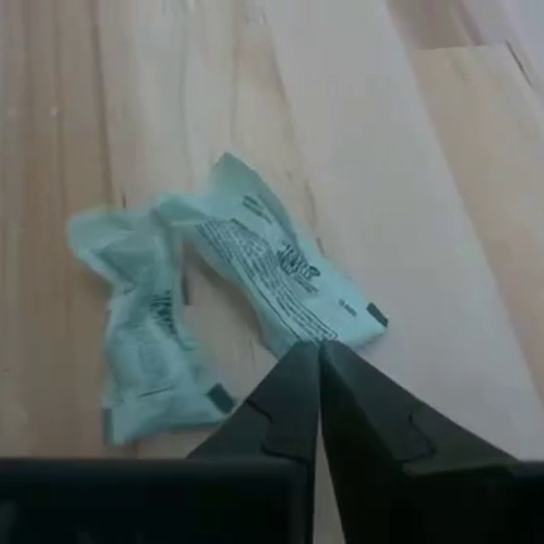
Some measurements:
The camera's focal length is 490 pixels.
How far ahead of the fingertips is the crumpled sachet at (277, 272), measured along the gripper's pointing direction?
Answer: 17 millimetres
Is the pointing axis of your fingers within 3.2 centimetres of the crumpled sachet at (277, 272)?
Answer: yes
